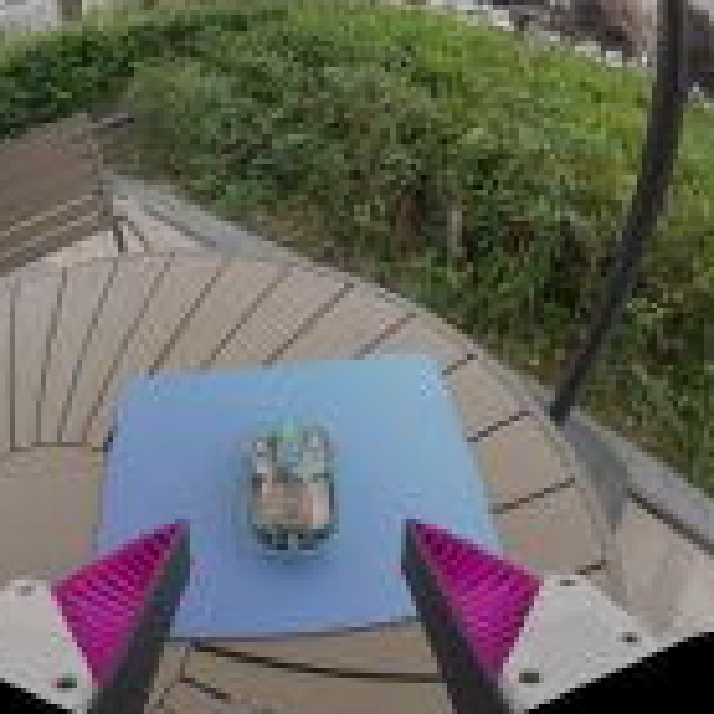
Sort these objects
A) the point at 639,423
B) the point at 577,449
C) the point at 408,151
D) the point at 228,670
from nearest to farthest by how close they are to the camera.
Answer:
the point at 228,670 → the point at 577,449 → the point at 639,423 → the point at 408,151

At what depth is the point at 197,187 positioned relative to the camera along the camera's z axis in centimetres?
214.8

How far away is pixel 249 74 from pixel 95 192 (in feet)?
5.730

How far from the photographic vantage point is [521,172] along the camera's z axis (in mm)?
1290

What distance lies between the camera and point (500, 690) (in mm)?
65

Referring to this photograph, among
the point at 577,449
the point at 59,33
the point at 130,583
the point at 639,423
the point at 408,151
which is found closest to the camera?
the point at 130,583

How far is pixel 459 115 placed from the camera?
4.955 feet

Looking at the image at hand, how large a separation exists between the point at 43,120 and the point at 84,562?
3.399 m

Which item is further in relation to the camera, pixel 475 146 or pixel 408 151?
pixel 408 151

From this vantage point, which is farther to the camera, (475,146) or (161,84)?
(161,84)

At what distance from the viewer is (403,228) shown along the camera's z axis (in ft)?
5.558

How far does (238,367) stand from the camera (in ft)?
1.204

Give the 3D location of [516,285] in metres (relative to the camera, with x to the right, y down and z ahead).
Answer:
(0.530, -0.234, 1.406)

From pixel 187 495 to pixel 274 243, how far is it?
67.62 inches

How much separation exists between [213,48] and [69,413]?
291.9cm

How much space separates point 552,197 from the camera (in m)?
1.220

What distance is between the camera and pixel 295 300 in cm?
43.4

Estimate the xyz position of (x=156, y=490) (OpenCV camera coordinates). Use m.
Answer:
(-0.134, 0.091, 0.274)

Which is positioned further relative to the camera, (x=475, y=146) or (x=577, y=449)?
(x=475, y=146)

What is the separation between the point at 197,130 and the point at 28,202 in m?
1.530

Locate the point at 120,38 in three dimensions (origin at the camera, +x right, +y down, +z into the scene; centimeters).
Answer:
(-166.4, -241.6, 235.9)

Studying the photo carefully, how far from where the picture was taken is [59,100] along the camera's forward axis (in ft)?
7.444

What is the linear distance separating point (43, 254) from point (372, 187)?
1.224 m
